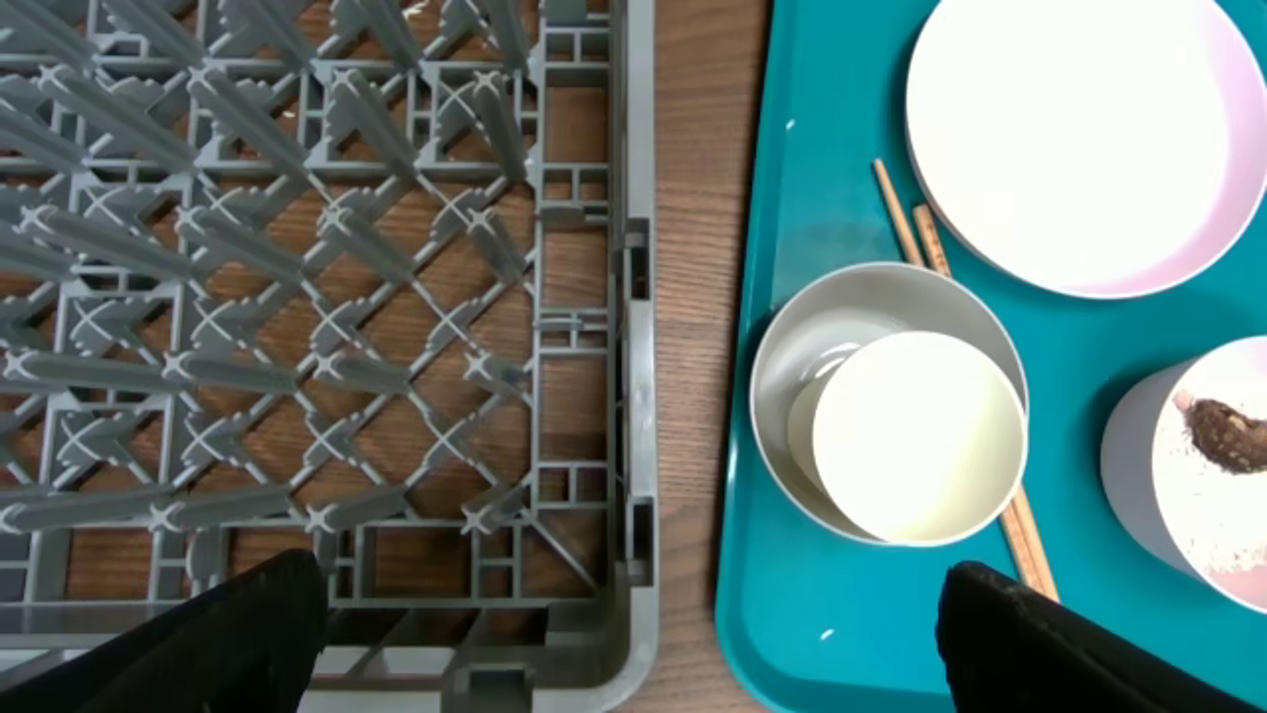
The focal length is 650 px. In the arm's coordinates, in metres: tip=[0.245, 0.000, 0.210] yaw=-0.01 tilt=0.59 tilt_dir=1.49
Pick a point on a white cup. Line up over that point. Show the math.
White cup: pixel (921, 436)
Spot straight below the gripper: (614, 492)
Error right in the image ≈ 0.111 m
Error up in the image ≈ 0.023 m
Image right, in the arm's axes = (cos(yaw), sin(yaw)) = (cos(-0.01), sin(-0.01)) = (1.000, -0.010)
Image up, in the arm's axes = (-sin(yaw), cos(yaw)) = (0.010, 1.000)
Move = error right · image right + error up · image up = 0.111 · (1.000, -0.010) + 0.023 · (0.010, 1.000) = (0.111, 0.022) m
Goal = tip + move = (0.245, 0.000) + (0.111, 0.022) = (0.356, 0.022) m
Length of the move = √(0.111² + 0.022²) = 0.113 m
Lined up already (within 0.02 m)? 0.113 ≥ 0.02, so no
